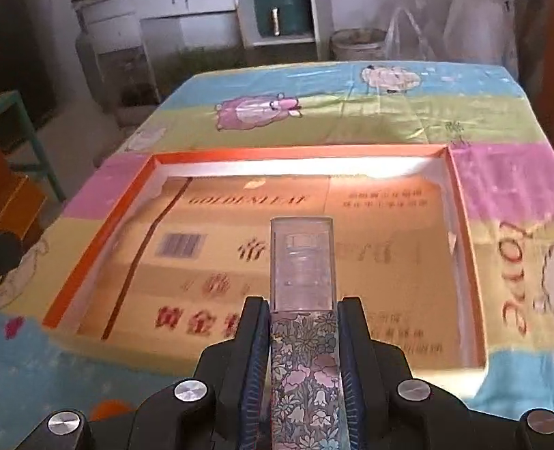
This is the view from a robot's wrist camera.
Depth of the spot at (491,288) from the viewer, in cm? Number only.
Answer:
27.0
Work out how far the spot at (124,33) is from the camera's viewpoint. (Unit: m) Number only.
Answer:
1.782
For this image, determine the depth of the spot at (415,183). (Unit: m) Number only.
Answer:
0.366
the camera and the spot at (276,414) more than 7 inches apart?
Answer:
Nope
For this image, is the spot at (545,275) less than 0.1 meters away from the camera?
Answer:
Nope
